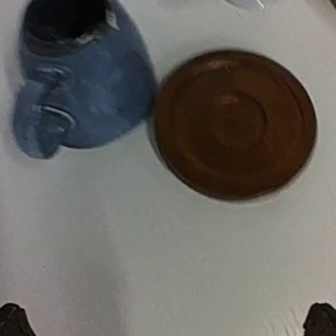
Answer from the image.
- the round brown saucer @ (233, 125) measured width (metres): 0.110
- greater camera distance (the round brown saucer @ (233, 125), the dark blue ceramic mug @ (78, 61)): round brown saucer
